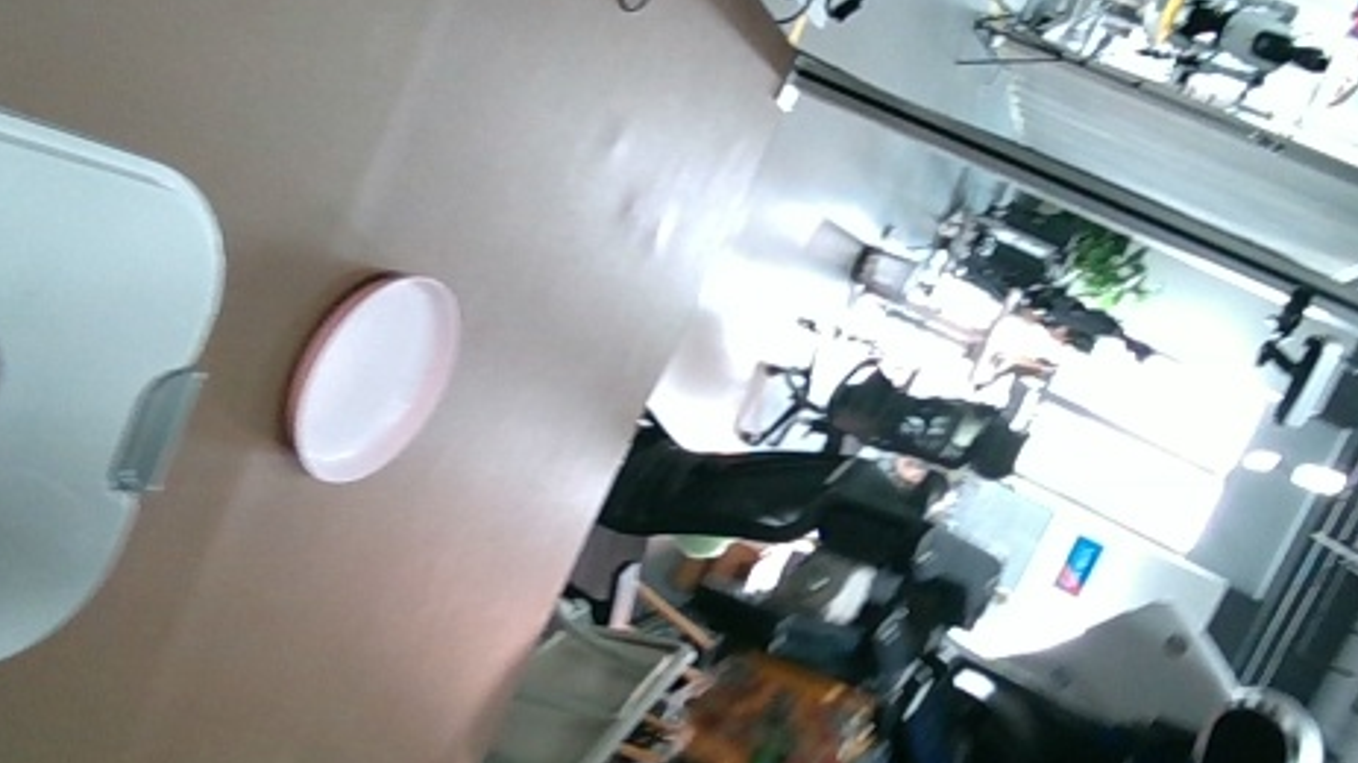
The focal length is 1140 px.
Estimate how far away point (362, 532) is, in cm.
105.9
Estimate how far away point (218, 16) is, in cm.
64.9
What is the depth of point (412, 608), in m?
1.232
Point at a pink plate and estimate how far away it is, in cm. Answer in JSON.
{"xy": [371, 377], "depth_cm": 94.0}
